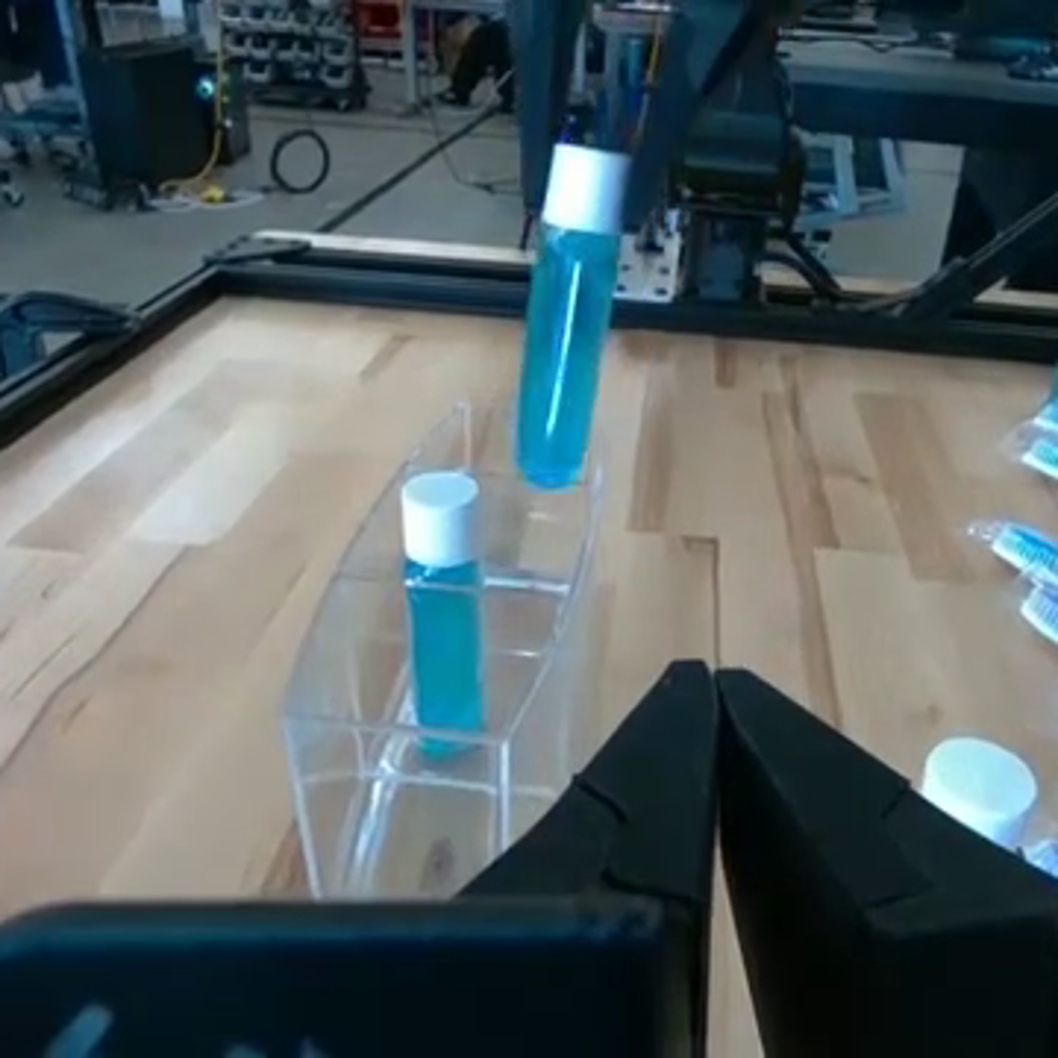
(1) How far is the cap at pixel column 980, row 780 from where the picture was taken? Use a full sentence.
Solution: The depth of the cap at pixel column 980, row 780 is 8.0 in.
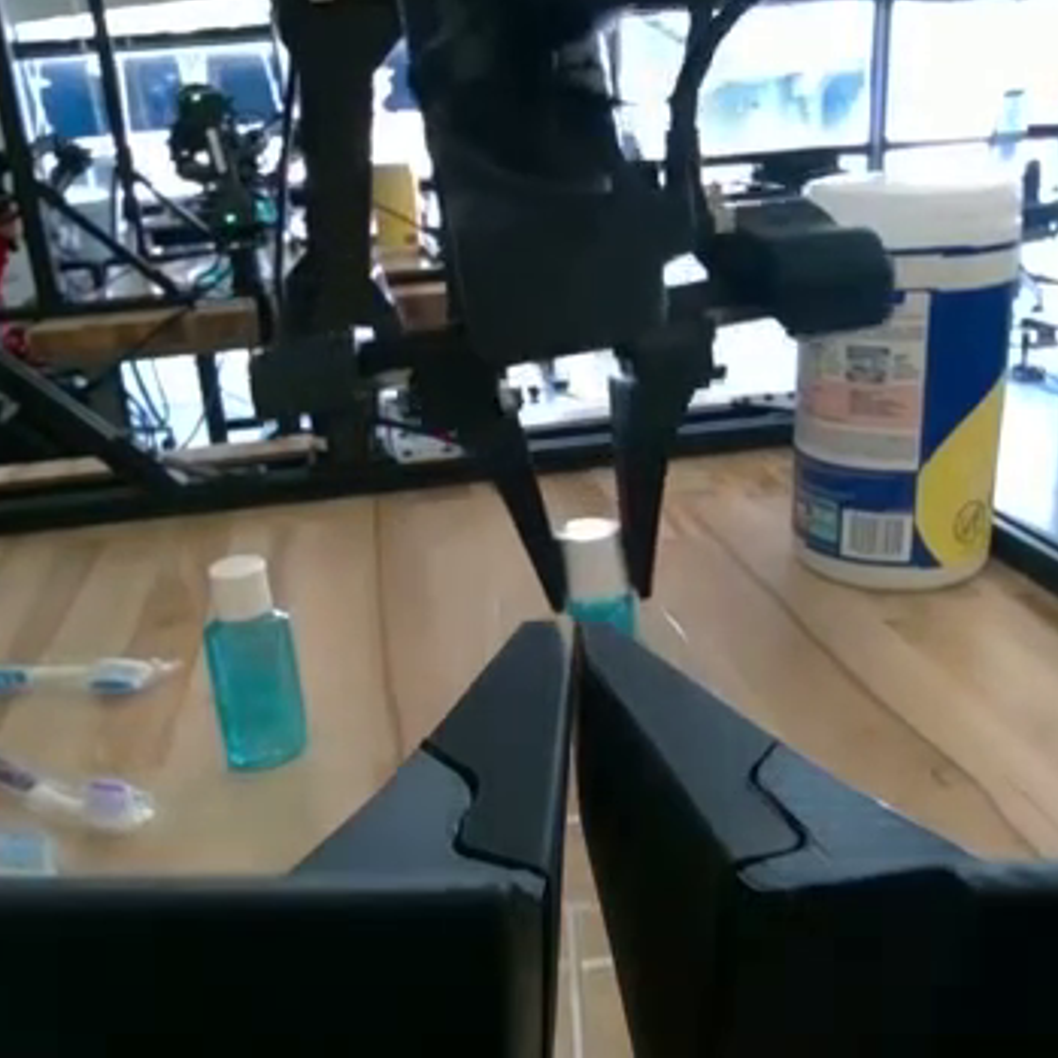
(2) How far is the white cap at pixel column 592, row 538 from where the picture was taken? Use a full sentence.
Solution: The depth of the white cap at pixel column 592, row 538 is 11.9 in.
